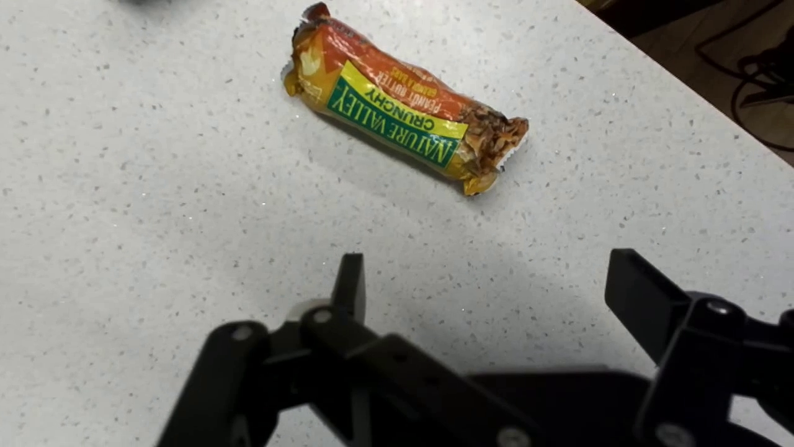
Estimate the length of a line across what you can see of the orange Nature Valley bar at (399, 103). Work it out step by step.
Real size ≈ 11.9 cm
Edge pixels: (291, 41), (505, 163)
Size in the image = √((505 - 291)² + (163 - 41)²) = 246 px
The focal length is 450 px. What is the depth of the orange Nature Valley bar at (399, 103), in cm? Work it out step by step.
Distance from the camera = focal length × real size / size in the image = 450 × 11.9 / 246 = 21.8 cm
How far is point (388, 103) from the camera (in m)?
0.215
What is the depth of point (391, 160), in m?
0.249
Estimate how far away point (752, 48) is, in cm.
102.7
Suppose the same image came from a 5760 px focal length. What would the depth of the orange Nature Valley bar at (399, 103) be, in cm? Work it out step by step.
Distance from the camera = focal length × real size / size in the image = 5760 × 11.9 / 246 = 278.6 cm
